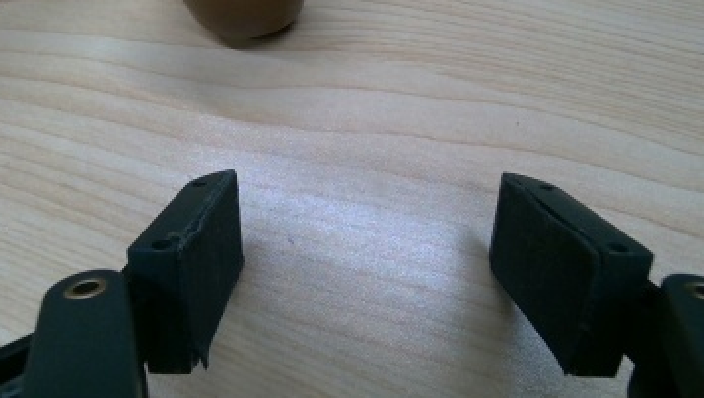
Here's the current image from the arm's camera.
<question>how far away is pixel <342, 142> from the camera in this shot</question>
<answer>The camera is separated from pixel <342, 142> by 122 mm.</answer>
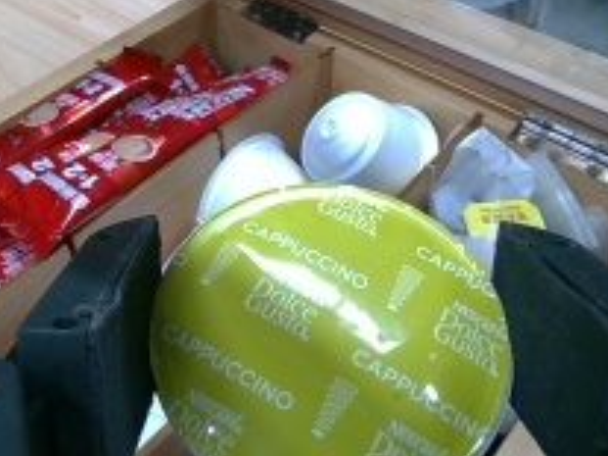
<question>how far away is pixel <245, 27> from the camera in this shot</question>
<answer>The camera is separated from pixel <245, 27> by 296 mm.</answer>
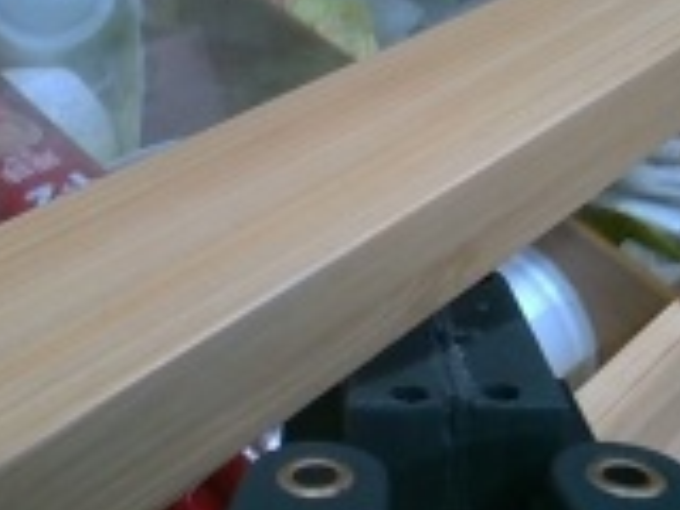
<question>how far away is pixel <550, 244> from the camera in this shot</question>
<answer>The camera is separated from pixel <550, 244> by 199 mm.</answer>
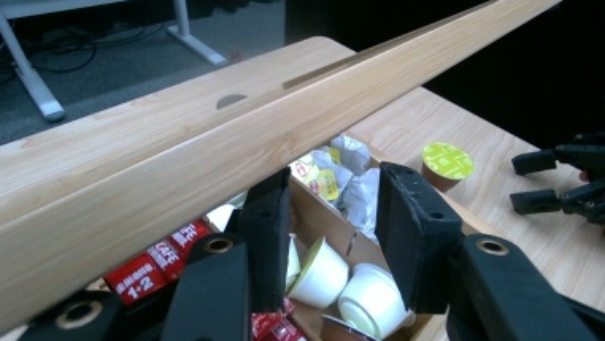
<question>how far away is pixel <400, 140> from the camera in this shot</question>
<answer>The camera is separated from pixel <400, 140> by 425 mm.</answer>
